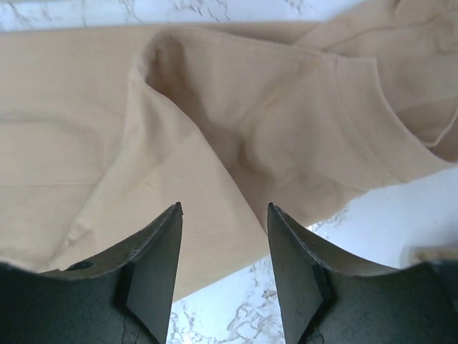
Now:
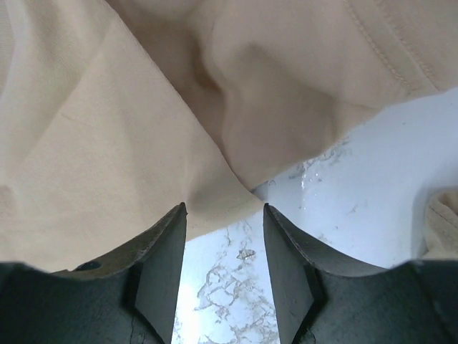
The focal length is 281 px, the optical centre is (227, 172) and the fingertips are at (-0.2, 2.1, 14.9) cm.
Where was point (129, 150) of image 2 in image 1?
[187, 210]
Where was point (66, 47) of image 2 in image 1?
[160, 143]
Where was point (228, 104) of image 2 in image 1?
[262, 182]
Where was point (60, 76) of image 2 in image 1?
[152, 159]
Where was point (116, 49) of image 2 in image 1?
[192, 144]
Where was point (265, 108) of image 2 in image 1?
[288, 186]
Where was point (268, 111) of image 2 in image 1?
[290, 188]
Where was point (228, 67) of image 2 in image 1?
[264, 159]
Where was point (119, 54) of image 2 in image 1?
[193, 147]
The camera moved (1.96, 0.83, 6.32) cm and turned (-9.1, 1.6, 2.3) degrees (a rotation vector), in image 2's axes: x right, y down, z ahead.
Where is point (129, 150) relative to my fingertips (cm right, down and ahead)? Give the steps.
In image 1: (187, 210)
Lens distortion: small
Without the rotation = (187, 210) rotated by (9.1, -1.6, -2.3) degrees = (180, 167)
Disparity in x = 180 - 129 = 51 px
Pixels from centre = 180 - 227 = -47 px
Depth = (focal length * move right - pixels from centre * move ahead) / disparity = (281 * 1.96 - (-47) * 6.32) / 51 = (550.76 - (-297.04)) / 51 = 847.8 / 51 = 16.6 cm
Right of the camera = (x - centre x) * depth / focal length = (129 - 227) * 16.6 / 281 = -5.8 cm
Down from the camera = (y - centre y) * depth / focal length = (150 - 172) * 16.6 / 281 = -1.3 cm
Offset = (right, down, depth) - fingertips = (-5.8, -1.3, 16.6) - (-0.2, 2.1, 14.9) = (-5.6, -3.4, 1.7) cm
Between the fingers? no
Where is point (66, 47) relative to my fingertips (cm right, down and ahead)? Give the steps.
In image 1: (160, 143)
Lens distortion: small
Without the rotation = (160, 143) rotated by (9.1, -1.6, -2.3) degrees = (147, 99)
Disparity in x = 147 - 66 = 81 px
Pixels from centre = 147 - 227 = -80 px
Depth = (focal length * move right - pixels from centre * move ahead) / disparity = (281 * 1.96 - (-80) * 6.32) / 81 = (550.76 - (-505.6)) / 81 = 1056.36 / 81 = 13.0 cm
Right of the camera = (x - centre x) * depth / focal length = (66 - 227) * 13.0 / 281 = -7.4 cm
Down from the camera = (y - centre y) * depth / focal length = (47 - 172) * 13.0 / 281 = -5.8 cm
Offset = (right, down, depth) - fingertips = (-7.4, -5.8, 13.0) - (-0.2, 2.1, 14.9) = (-7.2, -7.9, -1.9) cm
Between the fingers? no
